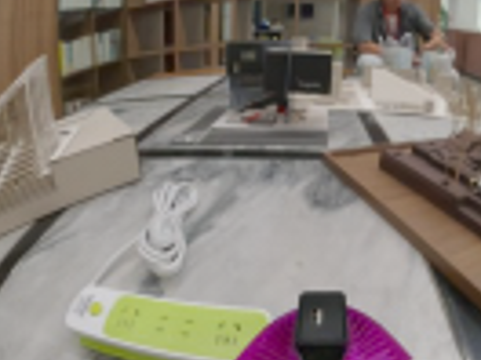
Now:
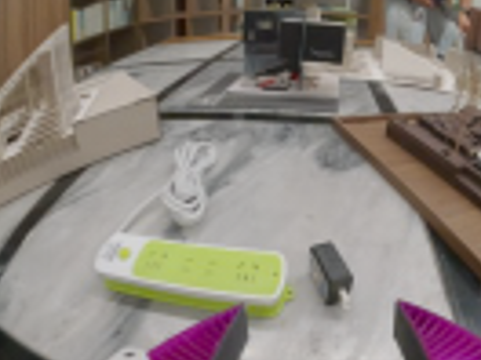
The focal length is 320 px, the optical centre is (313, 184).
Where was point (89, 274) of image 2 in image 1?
[63, 327]
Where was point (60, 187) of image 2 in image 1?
[39, 228]
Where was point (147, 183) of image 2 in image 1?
[125, 228]
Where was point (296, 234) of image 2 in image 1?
[285, 284]
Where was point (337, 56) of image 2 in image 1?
[324, 86]
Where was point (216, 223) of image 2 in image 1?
[197, 274]
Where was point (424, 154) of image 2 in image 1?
[422, 186]
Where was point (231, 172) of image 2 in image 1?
[213, 215]
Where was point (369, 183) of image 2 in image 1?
[364, 222]
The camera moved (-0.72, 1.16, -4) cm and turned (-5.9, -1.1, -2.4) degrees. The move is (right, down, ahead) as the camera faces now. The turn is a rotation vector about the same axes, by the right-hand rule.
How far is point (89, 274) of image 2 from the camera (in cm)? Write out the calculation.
In image 1: (63, 327)
Lens distortion: too large to triangulate
Estimated depth ≈ 28.0 cm
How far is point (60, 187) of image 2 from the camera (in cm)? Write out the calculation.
In image 1: (39, 228)
Lens distortion: too large to triangulate
Estimated depth ≈ 40.7 cm
